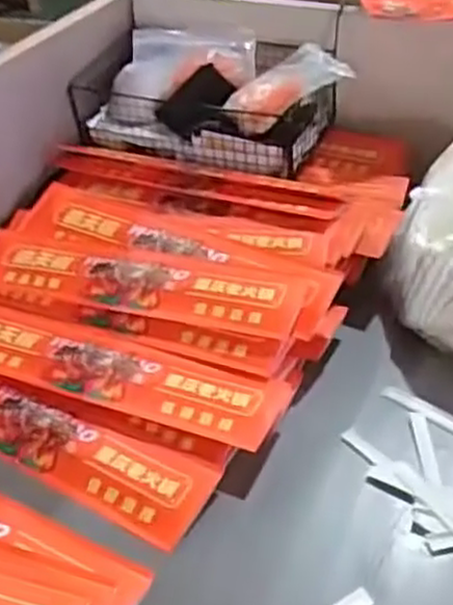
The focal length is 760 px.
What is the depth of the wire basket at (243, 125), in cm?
86.8
